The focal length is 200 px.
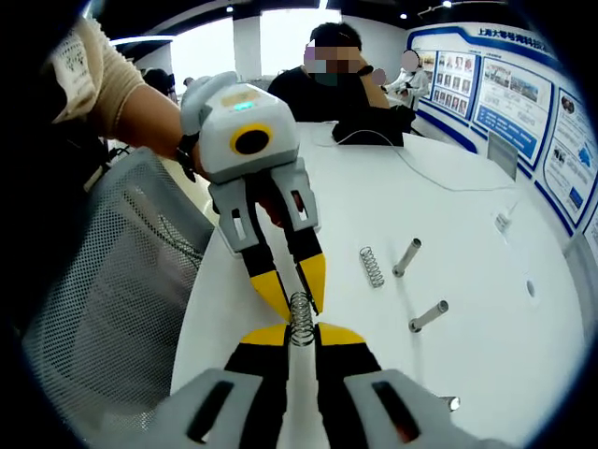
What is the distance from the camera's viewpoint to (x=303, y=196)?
0.159 m

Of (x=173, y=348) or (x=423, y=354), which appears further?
(x=173, y=348)

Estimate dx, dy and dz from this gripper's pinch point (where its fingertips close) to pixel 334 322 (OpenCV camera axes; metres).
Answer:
(0.029, 0.031, 0.060)

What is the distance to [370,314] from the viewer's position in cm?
19.1

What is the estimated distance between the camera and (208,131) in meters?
0.099

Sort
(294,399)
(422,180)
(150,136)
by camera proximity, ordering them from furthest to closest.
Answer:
1. (422,180)
2. (150,136)
3. (294,399)

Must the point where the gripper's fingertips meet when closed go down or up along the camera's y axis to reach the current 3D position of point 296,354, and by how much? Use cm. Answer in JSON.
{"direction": "down", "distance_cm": 5.7}

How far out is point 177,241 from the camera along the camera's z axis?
25.1 cm

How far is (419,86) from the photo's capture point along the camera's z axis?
154.1 centimetres

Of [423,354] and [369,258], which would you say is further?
[369,258]

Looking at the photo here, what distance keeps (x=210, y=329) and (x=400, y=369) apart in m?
0.202

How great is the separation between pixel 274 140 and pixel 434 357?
0.261 meters

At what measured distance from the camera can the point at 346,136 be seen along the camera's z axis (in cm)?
49.2

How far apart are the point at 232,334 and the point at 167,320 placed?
11.1 centimetres

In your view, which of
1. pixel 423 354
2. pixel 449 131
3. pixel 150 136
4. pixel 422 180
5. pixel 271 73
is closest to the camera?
pixel 423 354

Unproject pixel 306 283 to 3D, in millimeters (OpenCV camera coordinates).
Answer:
(3, 40, 147)

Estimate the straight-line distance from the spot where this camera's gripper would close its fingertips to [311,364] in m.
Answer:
0.071

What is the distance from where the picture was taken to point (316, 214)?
0.516 feet

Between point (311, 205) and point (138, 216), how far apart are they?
22.2 centimetres

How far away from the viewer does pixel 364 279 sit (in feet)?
0.727

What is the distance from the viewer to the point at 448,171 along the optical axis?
0.438 meters

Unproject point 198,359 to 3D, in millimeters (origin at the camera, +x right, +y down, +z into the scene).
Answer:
(-107, 131, 150)

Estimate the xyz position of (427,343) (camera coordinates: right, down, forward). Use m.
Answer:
(0.138, 0.124, 0.159)

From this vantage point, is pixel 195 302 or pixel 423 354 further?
pixel 195 302

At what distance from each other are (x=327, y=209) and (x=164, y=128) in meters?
0.267

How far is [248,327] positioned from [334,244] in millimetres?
150

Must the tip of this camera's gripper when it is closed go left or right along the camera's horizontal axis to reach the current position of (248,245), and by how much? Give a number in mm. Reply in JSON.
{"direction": "left", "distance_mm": 45}
